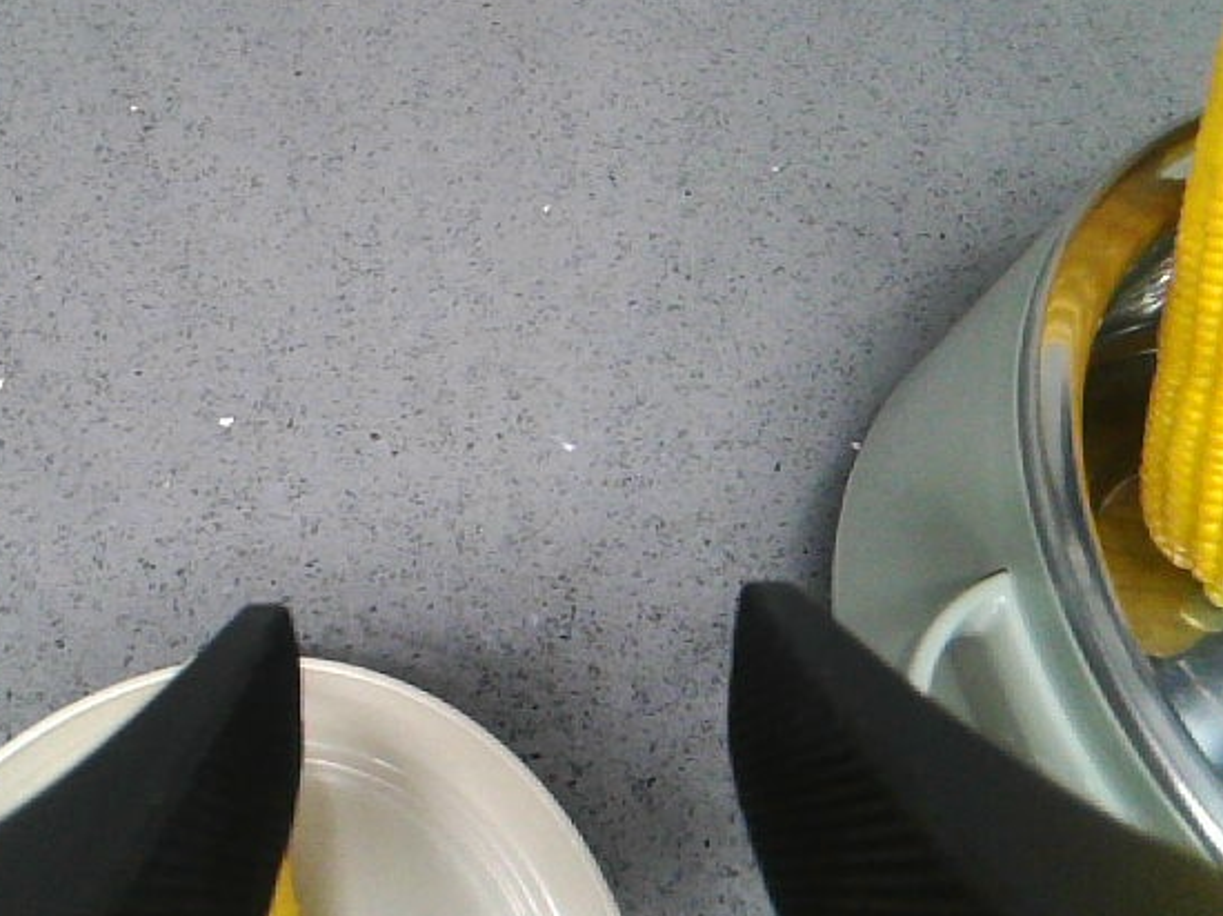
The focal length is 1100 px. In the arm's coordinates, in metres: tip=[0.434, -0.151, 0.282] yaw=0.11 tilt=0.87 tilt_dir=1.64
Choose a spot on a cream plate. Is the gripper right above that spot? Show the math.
Cream plate: at (439, 857)
Going straight down, the gripper lands at: (452, 854)
Gap right in the picture ≈ -0.003 m
Gap up in the picture ≈ -0.001 m
Picture right, in the arm's axes = (cos(yaw), sin(yaw)) = (cos(0.11), sin(0.11)) = (0.994, 0.110)
Picture up, in the arm's axes = (-sin(yaw), cos(yaw)) = (-0.110, 0.994)
Move = gap right * picture right + gap up * picture up = -0.003 * (0.994, 0.110) + (-0.001) * (-0.110, 0.994) = (-0.003, -0.001) m
Target = tip + move = (0.434, -0.151) + (-0.003, -0.001) = (0.431, -0.152) m
Distance to move = sqrt((-0.003)^2 + (-0.001)^2) = 0.003 m
Lined up (within 0.02 m)? 0.003 < 0.02, so yes
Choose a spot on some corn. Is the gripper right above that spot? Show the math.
Corn: at (1195, 434)
Going straight down, the gripper lands at: (452, 854)
Gap right in the picture ≈ 0.152 m
Gap up in the picture ≈ 0.074 m
Picture right, in the arm's axes = (cos(yaw), sin(yaw)) = (cos(0.11), sin(0.11)) = (0.994, 0.110)
Picture up, in the arm's axes = (-sin(yaw), cos(yaw)) = (-0.110, 0.994)
Move = gap right * picture right + gap up * picture up = 0.152 * (0.994, 0.110) + 0.074 * (-0.110, 0.994) = (0.143, 0.090) m
Target = tip + move = (0.434, -0.151) + (0.143, 0.090) = (0.577, -0.061) m
Distance to move = sqrt(0.143^2 + 0.090^2) = 0.169 m
Lined up (within 0.02 m)? 0.169 >= 0.02, so no
